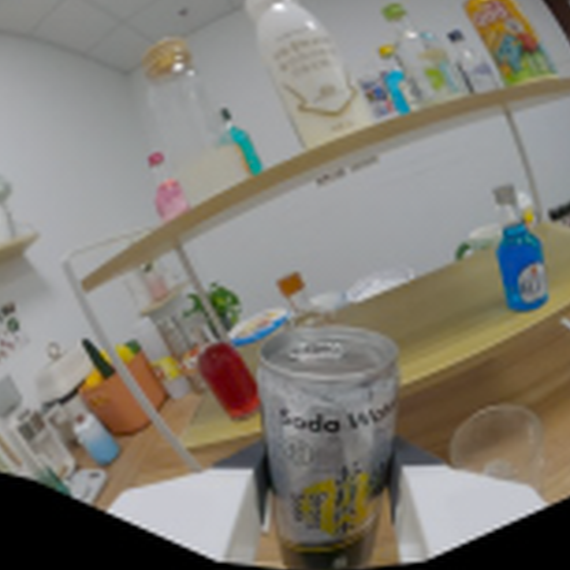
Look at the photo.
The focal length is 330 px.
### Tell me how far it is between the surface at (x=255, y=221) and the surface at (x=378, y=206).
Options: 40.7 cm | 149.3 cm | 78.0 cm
78.0 cm

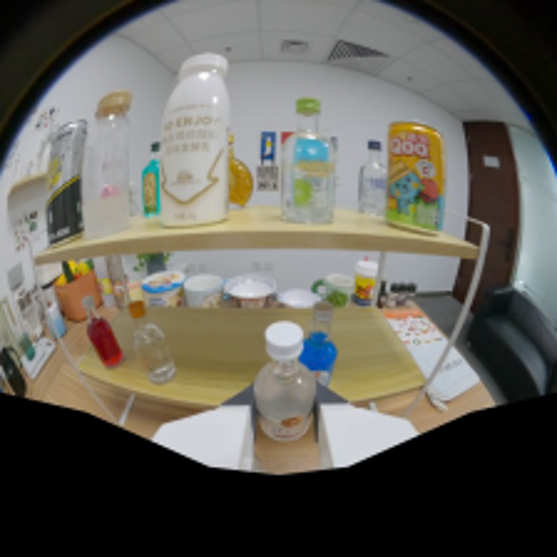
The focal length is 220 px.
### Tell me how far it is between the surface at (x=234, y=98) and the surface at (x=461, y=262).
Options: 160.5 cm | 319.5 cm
319.5 cm

